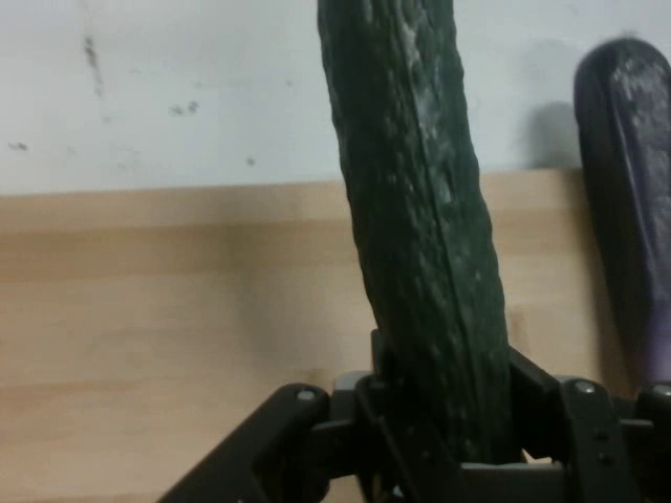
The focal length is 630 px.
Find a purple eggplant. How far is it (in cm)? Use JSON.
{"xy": [623, 79], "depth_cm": 26.8}
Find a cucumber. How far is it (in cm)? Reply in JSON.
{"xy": [392, 63], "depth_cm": 12.4}
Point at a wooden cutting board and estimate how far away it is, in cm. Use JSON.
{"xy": [159, 311], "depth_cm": 27.7}
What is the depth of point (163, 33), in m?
0.34
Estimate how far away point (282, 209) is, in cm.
28.6
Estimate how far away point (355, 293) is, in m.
0.28
